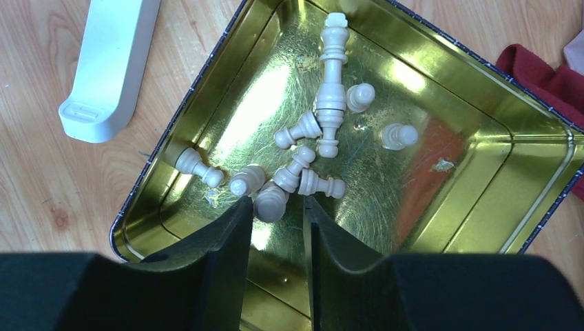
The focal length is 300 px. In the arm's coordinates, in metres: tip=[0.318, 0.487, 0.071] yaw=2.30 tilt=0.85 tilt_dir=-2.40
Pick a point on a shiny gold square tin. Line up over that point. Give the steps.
Shiny gold square tin: pixel (447, 207)
Spot straight below the gripper: (278, 200)
Gap right in the image ≈ 0.105 m
Gap up in the image ≈ -0.008 m
Image right, in the arm's axes = (cos(yaw), sin(yaw)) = (cos(2.30), sin(2.30)) = (-0.666, 0.746)
Image up, in the arm's axes = (-sin(yaw), cos(yaw)) = (-0.746, -0.666)
Move = gap right * image right + gap up * image up = 0.105 * (-0.666, 0.746) + (-0.008) * (-0.746, -0.666) = (-0.064, 0.084) m
New position = tip + move = (0.318, 0.487) + (-0.064, 0.084) = (0.254, 0.571) m
Distance to move = sqrt((-0.064)^2 + 0.084^2) = 0.106 m
Lined up already (within 0.02 m)? 0.106 >= 0.02, so no
